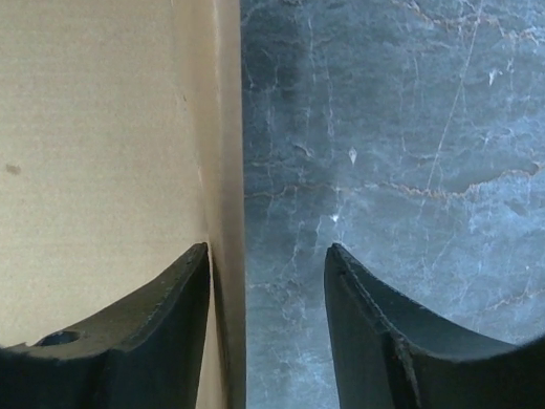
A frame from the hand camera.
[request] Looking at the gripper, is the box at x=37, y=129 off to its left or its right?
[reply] left
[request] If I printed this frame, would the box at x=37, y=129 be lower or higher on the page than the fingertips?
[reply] higher
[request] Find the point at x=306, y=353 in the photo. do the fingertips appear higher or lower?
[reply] higher
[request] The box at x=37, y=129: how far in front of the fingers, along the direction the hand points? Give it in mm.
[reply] about 26 mm
